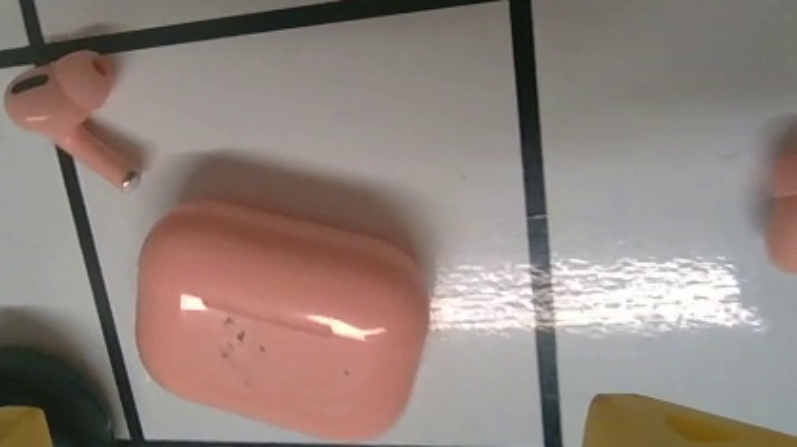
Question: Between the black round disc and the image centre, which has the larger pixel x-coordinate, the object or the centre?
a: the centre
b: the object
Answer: a

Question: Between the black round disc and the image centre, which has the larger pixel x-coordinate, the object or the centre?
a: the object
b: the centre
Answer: b

